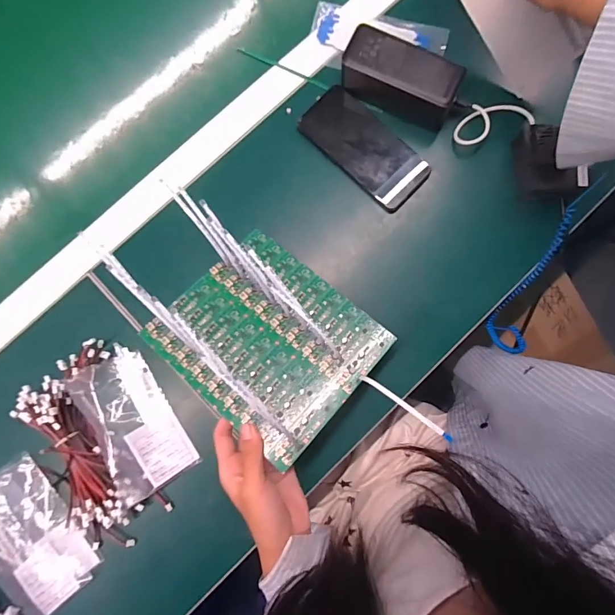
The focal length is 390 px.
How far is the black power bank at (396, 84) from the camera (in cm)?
43.9
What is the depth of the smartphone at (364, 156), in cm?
45.6
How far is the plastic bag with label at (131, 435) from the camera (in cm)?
42.1
